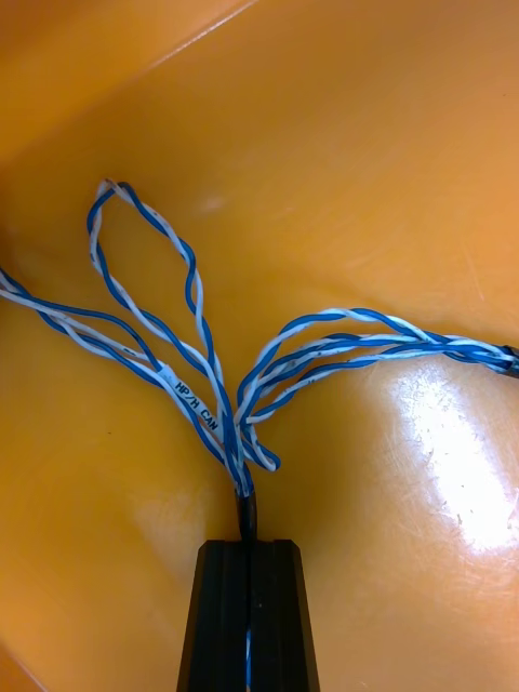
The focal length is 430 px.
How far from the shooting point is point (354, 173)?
0.083 m

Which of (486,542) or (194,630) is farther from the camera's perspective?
(486,542)

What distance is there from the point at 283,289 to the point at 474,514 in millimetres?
71

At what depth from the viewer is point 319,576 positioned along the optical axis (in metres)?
0.105

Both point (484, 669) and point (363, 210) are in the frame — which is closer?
point (363, 210)

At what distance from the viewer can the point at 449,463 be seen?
98 millimetres

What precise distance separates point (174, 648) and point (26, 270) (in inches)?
3.95

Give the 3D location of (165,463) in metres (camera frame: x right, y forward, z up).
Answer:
(-0.019, 0.097, -0.027)

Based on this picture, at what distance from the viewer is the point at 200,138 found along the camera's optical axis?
0.265 feet

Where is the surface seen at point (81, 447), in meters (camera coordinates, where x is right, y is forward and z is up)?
(-0.038, 0.096, -0.023)

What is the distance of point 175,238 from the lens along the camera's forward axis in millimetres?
85

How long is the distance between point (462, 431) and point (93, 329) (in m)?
0.084

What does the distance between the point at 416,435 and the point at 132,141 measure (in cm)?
8.6

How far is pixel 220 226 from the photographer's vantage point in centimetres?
8.5

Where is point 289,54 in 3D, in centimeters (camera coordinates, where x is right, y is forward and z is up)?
(0.7, 7.8, 5.4)

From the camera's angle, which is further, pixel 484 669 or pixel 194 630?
pixel 484 669

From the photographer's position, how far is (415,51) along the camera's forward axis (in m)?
0.078

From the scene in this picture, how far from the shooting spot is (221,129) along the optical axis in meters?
0.081

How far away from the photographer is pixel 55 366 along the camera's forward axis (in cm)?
9.1

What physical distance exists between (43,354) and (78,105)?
0.049 m

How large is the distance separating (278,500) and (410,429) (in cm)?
3.4
